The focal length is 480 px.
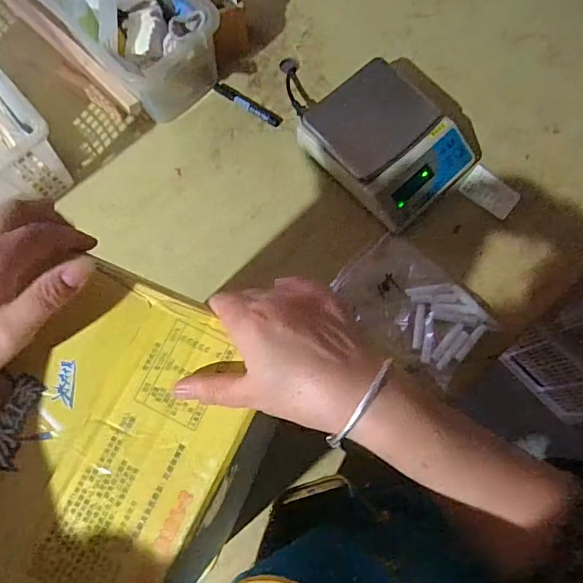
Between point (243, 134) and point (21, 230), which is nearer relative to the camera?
point (21, 230)

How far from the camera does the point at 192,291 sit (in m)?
0.776

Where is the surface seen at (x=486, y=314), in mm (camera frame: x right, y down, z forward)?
(304, 35, 747)

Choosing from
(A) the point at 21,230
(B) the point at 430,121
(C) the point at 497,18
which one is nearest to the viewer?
(A) the point at 21,230

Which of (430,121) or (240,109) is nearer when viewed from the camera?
(430,121)

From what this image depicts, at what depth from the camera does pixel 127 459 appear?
33.0 centimetres

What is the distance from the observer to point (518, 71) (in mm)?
849

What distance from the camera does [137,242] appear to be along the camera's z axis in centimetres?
79.4

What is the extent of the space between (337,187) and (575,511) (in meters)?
0.600

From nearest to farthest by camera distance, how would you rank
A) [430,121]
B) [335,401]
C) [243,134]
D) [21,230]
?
[335,401] < [21,230] < [430,121] < [243,134]

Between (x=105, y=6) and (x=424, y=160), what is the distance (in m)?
0.537

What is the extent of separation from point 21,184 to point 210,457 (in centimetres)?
60.7

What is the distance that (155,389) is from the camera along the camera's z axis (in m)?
0.342

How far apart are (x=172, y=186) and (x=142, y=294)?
1.641ft

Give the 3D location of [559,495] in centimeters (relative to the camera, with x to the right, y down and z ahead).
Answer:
(16.2, 12.3, 29.0)

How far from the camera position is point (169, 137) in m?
0.842

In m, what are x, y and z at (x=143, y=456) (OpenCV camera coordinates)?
(-0.101, 0.113, 0.329)

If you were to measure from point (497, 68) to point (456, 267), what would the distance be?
37.3 centimetres

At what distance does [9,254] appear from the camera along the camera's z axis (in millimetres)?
319

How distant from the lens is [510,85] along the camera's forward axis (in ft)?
2.776

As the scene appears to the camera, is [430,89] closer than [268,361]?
No

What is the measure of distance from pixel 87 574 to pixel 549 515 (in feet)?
0.952

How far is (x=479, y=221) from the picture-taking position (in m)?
0.792
